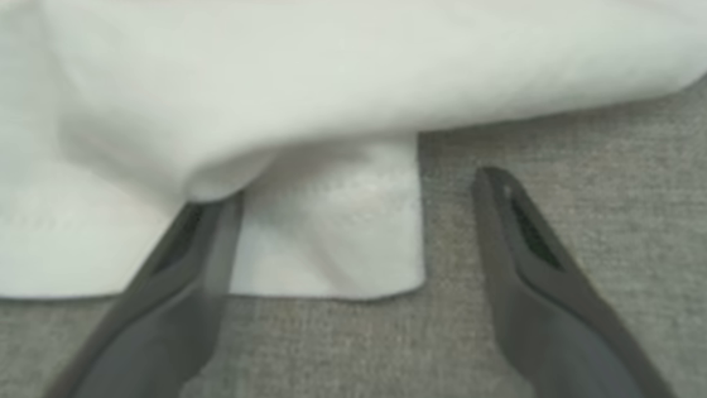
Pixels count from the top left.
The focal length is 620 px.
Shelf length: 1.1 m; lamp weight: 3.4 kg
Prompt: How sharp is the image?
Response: Soft and rather blurry

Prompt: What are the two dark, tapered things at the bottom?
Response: They are the fingers of a gripper.

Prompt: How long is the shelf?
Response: The shelf is 1.1 m long.

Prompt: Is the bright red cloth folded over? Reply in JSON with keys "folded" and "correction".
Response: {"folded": true, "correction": "The folded cloth is white, not bright red."}

Prompt: Work out how far the point at x=470, y=345 is from the point at x=477, y=373.
Response: 0.4 cm

